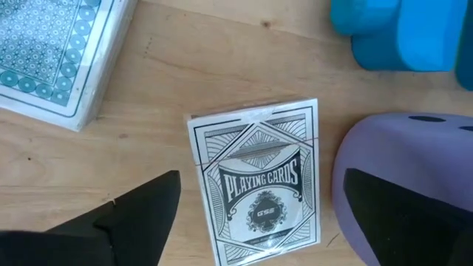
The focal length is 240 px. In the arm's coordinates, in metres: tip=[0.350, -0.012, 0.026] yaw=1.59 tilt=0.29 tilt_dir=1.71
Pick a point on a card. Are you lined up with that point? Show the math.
Card: pixel (255, 143)
Spot straight below the gripper: (249, 164)
Offset right in the image ≈ 0.003 m
Offset up in the image ≈ 0.011 m
Image right, in the arm's axes = (cos(yaw), sin(yaw)) = (cos(1.59), sin(1.59)) = (-0.019, 1.000)
Image up, in the arm's axes = (-sin(yaw), cos(yaw)) = (-1.000, -0.019)
Move = offset right × image right + offset up × image up = 0.003 × (-0.019, 1.000) + 0.011 × (-1.000, -0.019) = (-0.011, 0.003) m
Goal = tip + move = (0.350, -0.012) + (-0.011, 0.003) = (0.339, -0.009) m
Length of the move = √((-0.011)² + 0.003²) = 0.011 m
Lined up (within 0.02 m)? 0.011 < 0.02, so yes
